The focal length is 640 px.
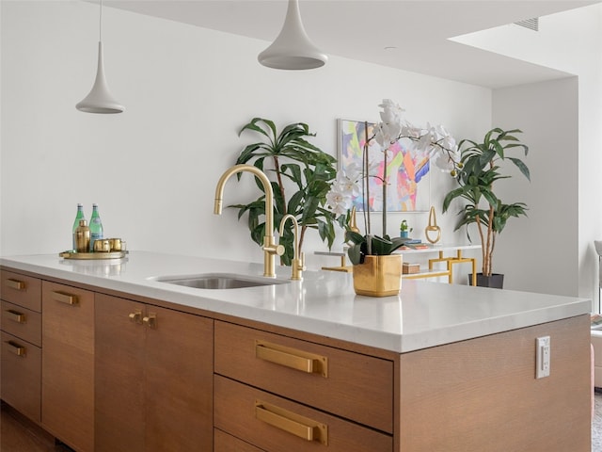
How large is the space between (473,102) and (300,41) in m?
4.74

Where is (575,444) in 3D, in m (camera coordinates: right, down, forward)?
(0.72, 0.58, 1.69)

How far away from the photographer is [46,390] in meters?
2.74

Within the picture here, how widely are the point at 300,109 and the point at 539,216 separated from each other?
2.79 meters

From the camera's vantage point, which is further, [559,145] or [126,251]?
[559,145]

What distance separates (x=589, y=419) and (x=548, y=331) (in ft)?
1.16

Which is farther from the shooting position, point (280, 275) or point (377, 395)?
point (280, 275)

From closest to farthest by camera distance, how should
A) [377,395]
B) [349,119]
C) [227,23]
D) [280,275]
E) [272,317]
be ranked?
1. [377,395]
2. [272,317]
3. [280,275]
4. [227,23]
5. [349,119]

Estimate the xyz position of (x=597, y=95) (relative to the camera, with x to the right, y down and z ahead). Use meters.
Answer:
(2.90, -1.27, 6.27)

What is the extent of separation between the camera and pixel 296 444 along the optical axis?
4.83 feet

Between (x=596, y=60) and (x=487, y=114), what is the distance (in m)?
1.13

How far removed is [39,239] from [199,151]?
1238mm

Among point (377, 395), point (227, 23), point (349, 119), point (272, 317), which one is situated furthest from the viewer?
point (349, 119)

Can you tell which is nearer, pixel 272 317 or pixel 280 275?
pixel 272 317

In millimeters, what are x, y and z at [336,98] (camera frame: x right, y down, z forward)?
(289, -1044, 5262)

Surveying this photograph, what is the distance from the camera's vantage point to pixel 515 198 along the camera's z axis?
21.4 ft

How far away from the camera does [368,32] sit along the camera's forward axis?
15.0 ft

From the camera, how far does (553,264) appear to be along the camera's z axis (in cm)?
621

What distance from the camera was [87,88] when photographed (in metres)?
3.87

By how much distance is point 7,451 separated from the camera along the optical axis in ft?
9.21

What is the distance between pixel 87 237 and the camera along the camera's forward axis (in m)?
3.29

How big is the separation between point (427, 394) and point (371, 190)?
424 centimetres

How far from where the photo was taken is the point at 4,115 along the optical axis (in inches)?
140
